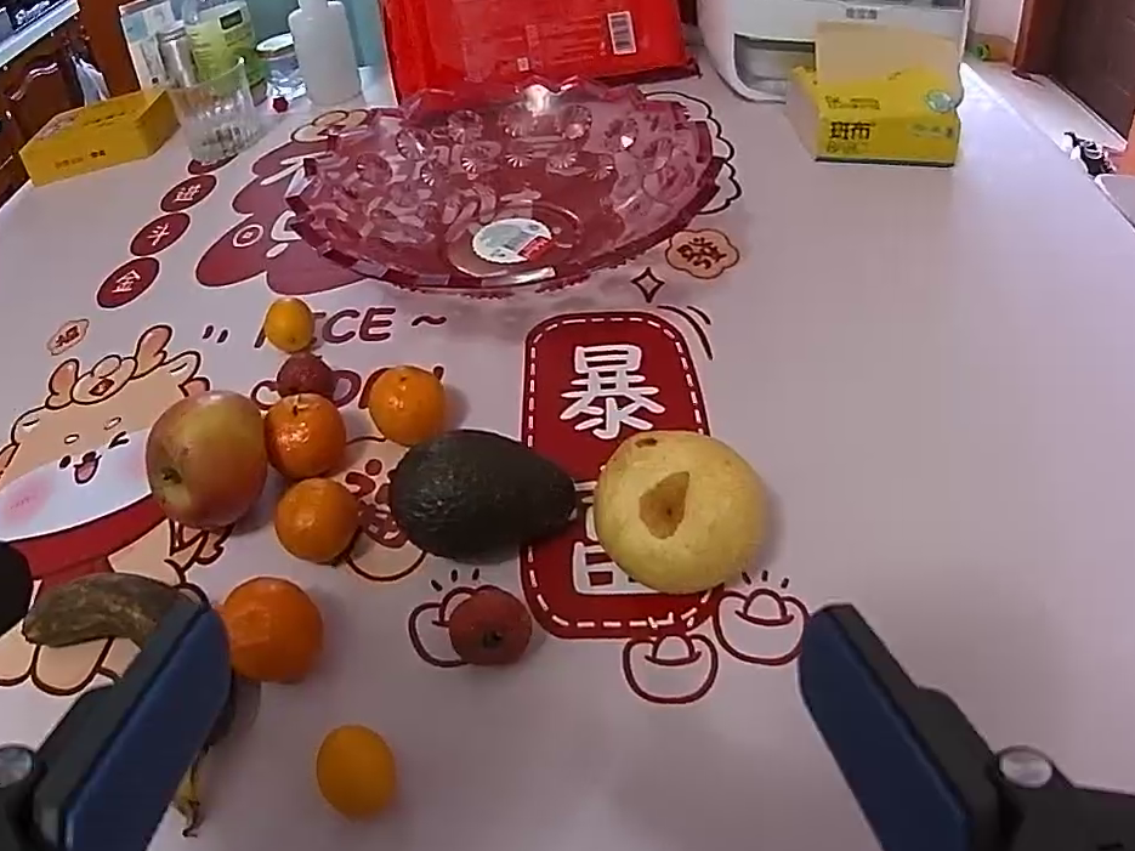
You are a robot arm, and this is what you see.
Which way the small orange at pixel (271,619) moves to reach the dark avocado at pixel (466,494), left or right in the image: right.
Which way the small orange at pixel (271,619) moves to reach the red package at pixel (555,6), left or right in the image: right.
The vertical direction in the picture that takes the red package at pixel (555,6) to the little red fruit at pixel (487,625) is down.
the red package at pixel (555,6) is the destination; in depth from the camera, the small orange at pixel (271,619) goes farther
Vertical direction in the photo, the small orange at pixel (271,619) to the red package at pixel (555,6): up.
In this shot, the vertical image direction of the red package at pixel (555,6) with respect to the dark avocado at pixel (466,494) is up.
